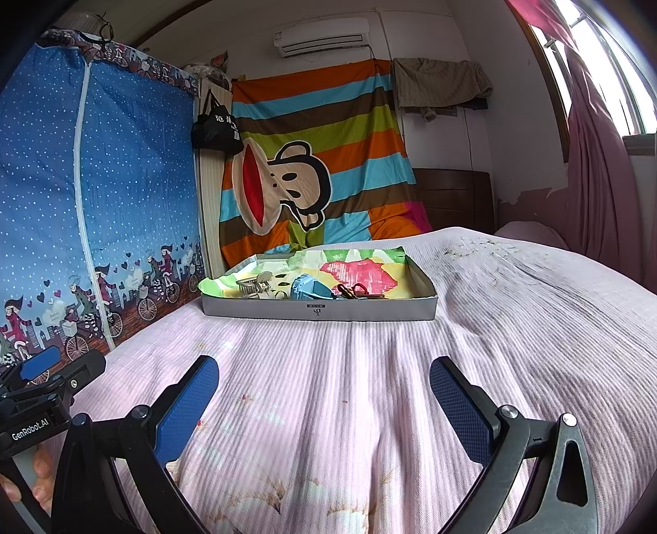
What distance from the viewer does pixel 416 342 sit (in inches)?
10.60

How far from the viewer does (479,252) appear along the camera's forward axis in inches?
18.90

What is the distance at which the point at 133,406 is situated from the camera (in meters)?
0.17

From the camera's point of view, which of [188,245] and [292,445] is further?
[188,245]

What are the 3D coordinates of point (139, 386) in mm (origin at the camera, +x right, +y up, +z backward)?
(-185, -100, -188)

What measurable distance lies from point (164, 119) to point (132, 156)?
310 millimetres

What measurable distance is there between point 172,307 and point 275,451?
1.07m

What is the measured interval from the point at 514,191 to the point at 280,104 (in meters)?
1.75

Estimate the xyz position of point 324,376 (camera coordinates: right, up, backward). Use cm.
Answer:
(0.0, -8.5, -22.9)

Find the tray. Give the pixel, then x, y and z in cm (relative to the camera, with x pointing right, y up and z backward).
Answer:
(320, 312), at (-0.4, -3.4, -32.8)

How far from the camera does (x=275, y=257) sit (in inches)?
22.46

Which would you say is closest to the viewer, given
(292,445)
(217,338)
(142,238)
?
(292,445)

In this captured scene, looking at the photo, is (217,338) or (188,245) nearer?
(217,338)

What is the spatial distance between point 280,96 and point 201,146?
0.80 metres

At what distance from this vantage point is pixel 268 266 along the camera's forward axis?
55.0 centimetres

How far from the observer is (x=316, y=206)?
1553 millimetres

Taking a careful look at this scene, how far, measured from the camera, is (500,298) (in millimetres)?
300

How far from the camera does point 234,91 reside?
139.1cm
